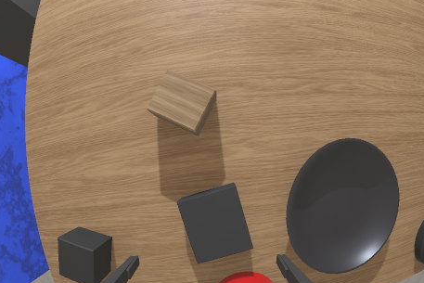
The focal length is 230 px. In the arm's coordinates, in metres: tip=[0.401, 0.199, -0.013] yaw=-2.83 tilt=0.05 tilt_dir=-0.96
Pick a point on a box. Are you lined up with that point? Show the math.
Box: at (215, 222)
Going straight down, the gripper lands at: (210, 231)
Error right in the picture ≈ 0.005 m
Error up in the picture ≈ 0.008 m
Picture right, in the arm's axes = (cos(yaw), sin(yaw)) = (cos(-2.83), sin(-2.83)) = (-0.952, -0.307)
Picture up, in the arm's axes = (-sin(yaw), cos(yaw)) = (0.307, -0.952)
Move = error right × picture right + error up × picture up = 0.005 × (-0.952, -0.307) + 0.008 × (0.307, -0.952) = (-0.002, -0.009) m
New position = tip + move = (0.401, 0.199) + (-0.002, -0.009) = (0.399, 0.190) m
Length of the move = √((-0.002)² + (-0.009)²) = 0.009 m
Lined up (within 0.02 m)? 0.009 < 0.02, so yes
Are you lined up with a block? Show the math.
Block: at (183, 102)
Going straight down, the gripper lands at: (210, 231)
Error right in the picture ≈ -0.024 m
Error up in the picture ≈ 0.125 m
Picture right, in the arm's axes = (cos(yaw), sin(yaw)) = (cos(-2.83), sin(-2.83)) = (-0.952, -0.307)
Picture up, in the arm's axes = (-sin(yaw), cos(yaw)) = (0.307, -0.952)
Move = error right × picture right + error up × picture up = -0.024 × (-0.952, -0.307) + 0.125 × (0.307, -0.952) = (0.061, -0.112) m
New position = tip + move = (0.401, 0.199) + (0.061, -0.112) = (0.462, 0.087) m
Length of the move = √(0.061² + (-0.112)²) = 0.128 m
Lined up (within 0.02 m)? 0.128 ≥ 0.02, so no
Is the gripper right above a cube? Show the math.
Cube: at (84, 256)
Going straight down, the gripper lands at: (210, 231)
Error right in the picture ≈ -0.136 m
Error up in the picture ≈ -0.029 m
Picture right, in the arm's axes = (cos(yaw), sin(yaw)) = (cos(-2.83), sin(-2.83)) = (-0.952, -0.307)
Picture up, in the arm's axes = (-sin(yaw), cos(yaw)) = (0.307, -0.952)
Move = error right × picture right + error up × picture up = -0.136 × (-0.952, -0.307) + (-0.029) × (0.307, -0.952) = (0.121, 0.069) m
New position = tip + move = (0.401, 0.199) + (0.121, 0.069) = (0.522, 0.268) m
Length of the move = √(0.121² + 0.069²) = 0.139 m
Lined up (within 0.02 m)? 0.139 ≥ 0.02, so no
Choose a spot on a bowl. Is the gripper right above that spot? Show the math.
Bowl: at (342, 206)
Going straight down, the gripper lands at: (210, 231)
Error right in the picture ≈ 0.161 m
Error up in the picture ≈ 0.013 m
Picture right, in the arm's axes = (cos(yaw), sin(yaw)) = (cos(-2.83), sin(-2.83)) = (-0.952, -0.307)
Picture up, in the arm's axes = (-sin(yaw), cos(yaw)) = (0.307, -0.952)
Move = error right × picture right + error up × picture up = 0.161 × (-0.952, -0.307) + 0.013 × (0.307, -0.952) = (-0.149, -0.062) m
New position = tip + move = (0.401, 0.199) + (-0.149, -0.062) = (0.252, 0.137) m
Length of the move = √((-0.149)² + (-0.062)²) = 0.161 m
Lined up (within 0.02 m)? 0.161 ≥ 0.02, so no
